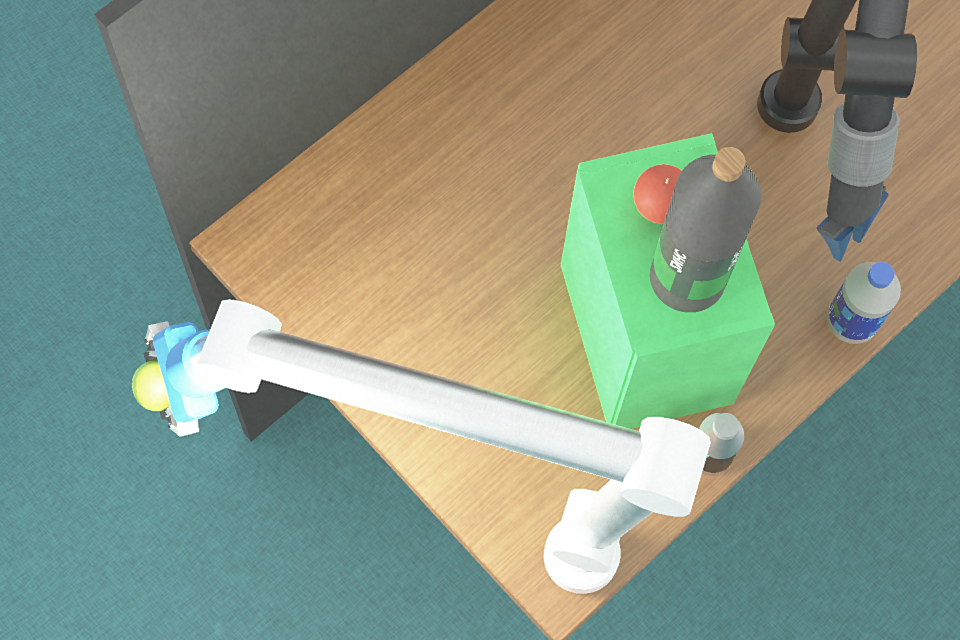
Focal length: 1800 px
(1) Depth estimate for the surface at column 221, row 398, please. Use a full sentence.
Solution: The surface at column 221, row 398 has a depth from the camera of 3.3 metres.
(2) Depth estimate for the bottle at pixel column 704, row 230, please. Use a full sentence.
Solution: The bottle at pixel column 704, row 230 has a depth from the camera of 1.8 metres.
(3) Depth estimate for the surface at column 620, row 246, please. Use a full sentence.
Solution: The surface at column 620, row 246 has a depth from the camera of 2.1 metres.
